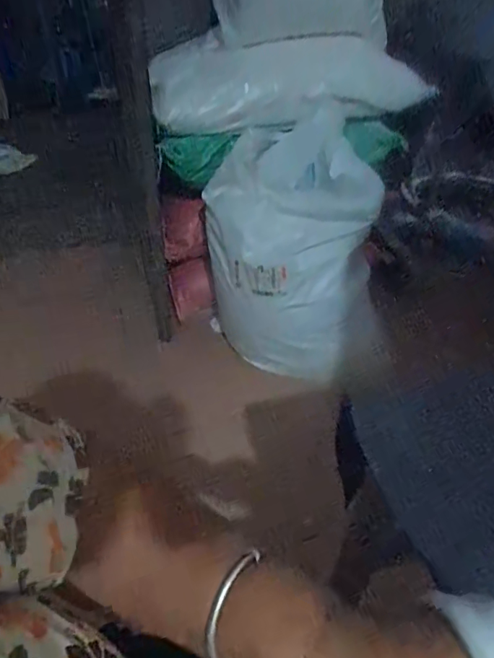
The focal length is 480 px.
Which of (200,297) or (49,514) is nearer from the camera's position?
(49,514)

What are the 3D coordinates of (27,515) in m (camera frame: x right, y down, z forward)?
(-0.098, 0.083, 0.216)

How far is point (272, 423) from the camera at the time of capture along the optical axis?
3.414ft

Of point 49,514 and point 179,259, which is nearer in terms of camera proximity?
point 49,514

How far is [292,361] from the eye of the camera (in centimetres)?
112.6

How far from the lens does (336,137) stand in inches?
43.43

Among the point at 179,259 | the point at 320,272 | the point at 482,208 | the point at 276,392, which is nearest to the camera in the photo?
the point at 320,272

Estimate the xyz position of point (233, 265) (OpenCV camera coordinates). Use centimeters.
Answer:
(-2.8, -13.5, 102.1)

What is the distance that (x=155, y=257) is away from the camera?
1165 millimetres

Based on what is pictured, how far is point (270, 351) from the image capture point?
110.1 cm

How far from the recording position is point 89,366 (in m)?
1.021

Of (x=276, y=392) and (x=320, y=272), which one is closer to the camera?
(x=320, y=272)

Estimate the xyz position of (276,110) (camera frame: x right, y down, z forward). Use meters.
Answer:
(0.070, -0.509, 1.121)

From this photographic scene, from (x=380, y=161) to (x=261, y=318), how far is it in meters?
0.507

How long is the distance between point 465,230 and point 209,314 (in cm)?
84.0

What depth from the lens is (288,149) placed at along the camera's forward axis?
105.6 centimetres

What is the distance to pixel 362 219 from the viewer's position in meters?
0.957

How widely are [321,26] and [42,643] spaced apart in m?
1.354

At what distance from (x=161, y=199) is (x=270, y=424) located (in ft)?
1.797

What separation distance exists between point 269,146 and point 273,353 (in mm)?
451

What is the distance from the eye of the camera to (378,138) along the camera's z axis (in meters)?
1.144

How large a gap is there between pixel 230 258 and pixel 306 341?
0.253 m

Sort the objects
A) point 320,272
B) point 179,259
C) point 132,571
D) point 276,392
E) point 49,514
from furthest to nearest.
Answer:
point 179,259 > point 276,392 > point 320,272 > point 132,571 > point 49,514
